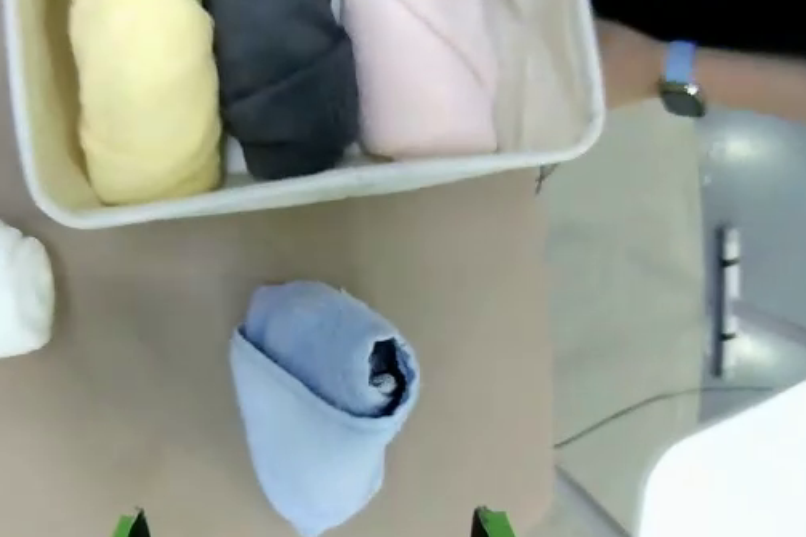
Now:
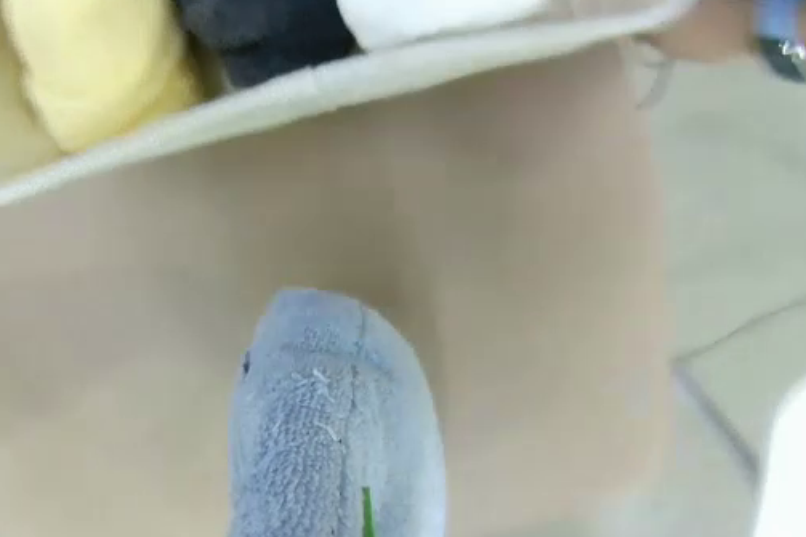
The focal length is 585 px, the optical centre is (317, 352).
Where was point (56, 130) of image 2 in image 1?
[104, 183]
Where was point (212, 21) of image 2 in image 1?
[255, 120]
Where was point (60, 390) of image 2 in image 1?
[22, 424]
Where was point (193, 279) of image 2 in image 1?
[169, 332]
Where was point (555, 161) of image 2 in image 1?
[473, 259]
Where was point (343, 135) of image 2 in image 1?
[315, 224]
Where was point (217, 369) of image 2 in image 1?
[177, 415]
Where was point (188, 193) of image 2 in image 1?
[179, 256]
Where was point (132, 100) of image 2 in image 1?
[180, 168]
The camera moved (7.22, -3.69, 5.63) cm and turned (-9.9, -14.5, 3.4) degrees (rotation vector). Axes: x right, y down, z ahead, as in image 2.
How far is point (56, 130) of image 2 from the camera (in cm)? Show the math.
Match in image 1: (104, 183)
Lens distortion: too large to triangulate
Depth by eye: about 23.8 cm
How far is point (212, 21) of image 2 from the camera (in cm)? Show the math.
Match in image 1: (255, 120)
Lens distortion: too large to triangulate
Depth by eye: about 21.3 cm
